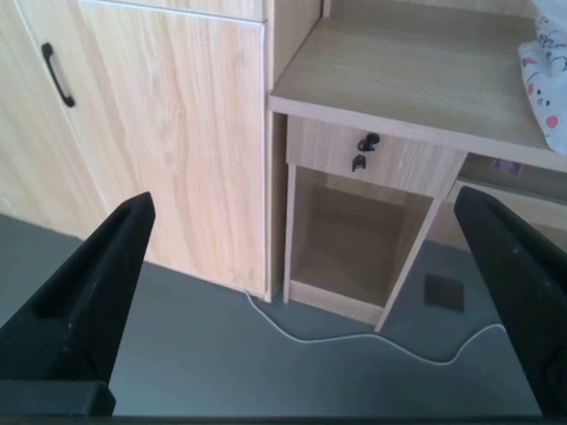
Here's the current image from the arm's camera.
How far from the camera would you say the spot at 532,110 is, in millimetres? Close to 571 mm.
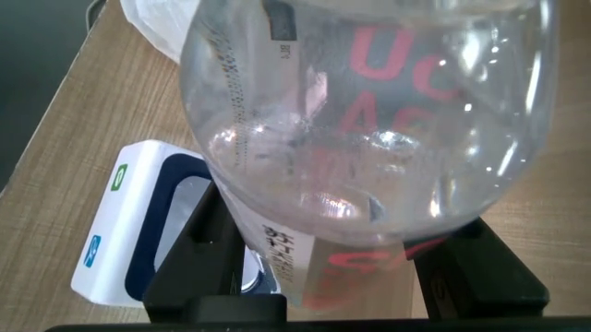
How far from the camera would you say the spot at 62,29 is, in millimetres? Close to 699 mm.
